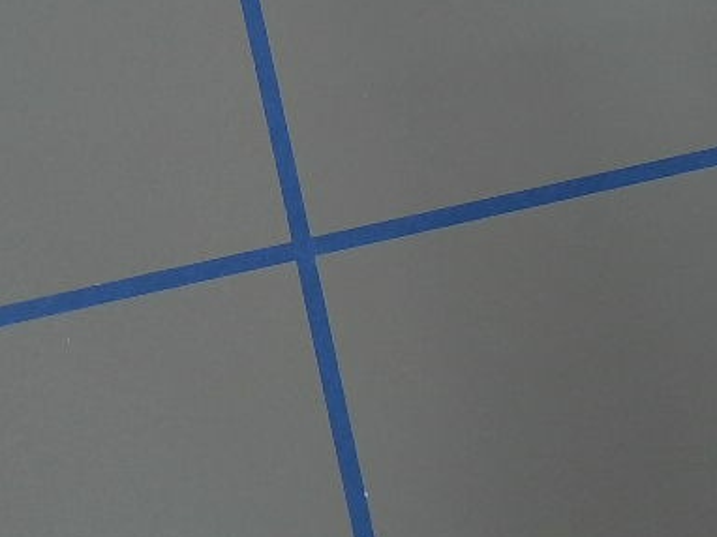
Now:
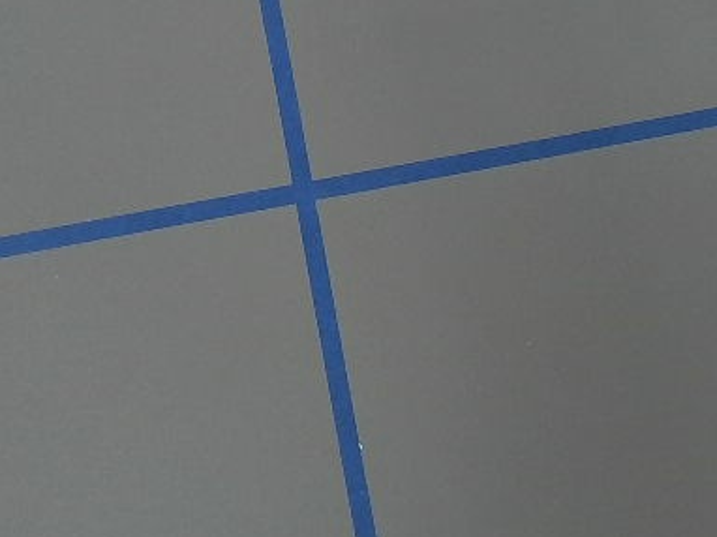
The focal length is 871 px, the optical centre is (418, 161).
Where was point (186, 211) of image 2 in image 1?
[191, 271]
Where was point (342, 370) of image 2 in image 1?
[346, 421]
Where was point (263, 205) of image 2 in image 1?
[265, 263]
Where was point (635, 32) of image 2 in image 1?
[618, 81]
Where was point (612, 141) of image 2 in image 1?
[600, 188]
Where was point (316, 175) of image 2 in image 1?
[314, 232]
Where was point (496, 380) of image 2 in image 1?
[496, 425]
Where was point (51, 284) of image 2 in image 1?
[63, 347]
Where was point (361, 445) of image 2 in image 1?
[366, 494]
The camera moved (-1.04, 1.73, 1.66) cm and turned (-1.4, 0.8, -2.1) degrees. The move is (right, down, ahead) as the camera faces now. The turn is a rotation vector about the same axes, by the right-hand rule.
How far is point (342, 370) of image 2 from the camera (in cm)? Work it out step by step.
Match in image 1: (346, 421)
Lens distortion: small
Corrected for the turn = (346, 421) rotated by (1.4, -0.8, 2.1) degrees = (325, 395)
Parallax in y = 395 - 370 = 25 px
Pixels from centre = 395 - 161 = 234 px
Depth = (focal length · move down - pixels from centre · move ahead) / parallax = (871 · 1.73 - 234 · 1.66) / 25 = (1506.83 - 388.44) / 25 = 1118.39 / 25 = 44.7 cm
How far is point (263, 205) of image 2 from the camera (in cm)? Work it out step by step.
Match in image 1: (265, 263)
Lens distortion: small
Corrected for the turn = (265, 263) rotated by (1.4, -0.8, 2.1) degrees = (250, 236)
Parallax in y = 236 - 205 = 31 px
Pixels from centre = 236 - 161 = 75 px
Depth = (focal length · move down - pixels from centre · move ahead) / parallax = (871 · 1.73 - 75 · 1.66) / 31 = (1506.83 - 124.5) / 31 = 1382.33 / 31 = 44.6 cm
